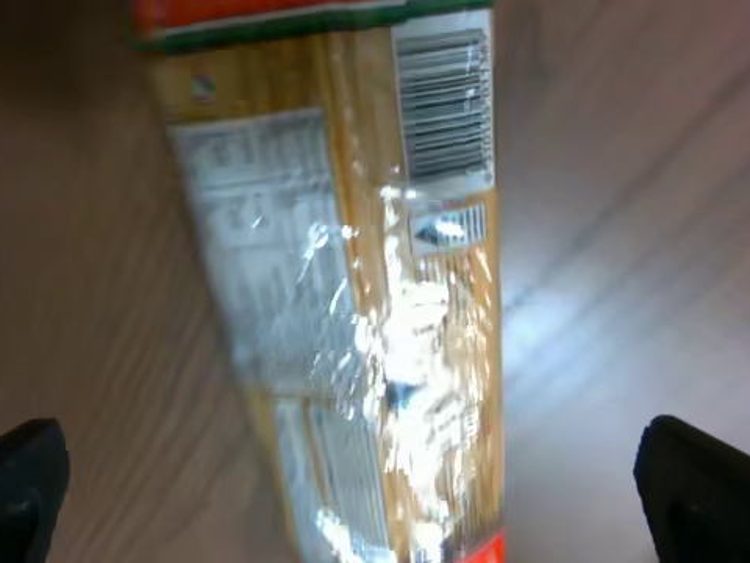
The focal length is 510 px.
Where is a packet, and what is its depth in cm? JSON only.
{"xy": [325, 96], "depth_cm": 11.7}
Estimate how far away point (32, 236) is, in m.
0.157
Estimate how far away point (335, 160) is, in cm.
12.3
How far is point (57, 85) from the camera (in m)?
0.140
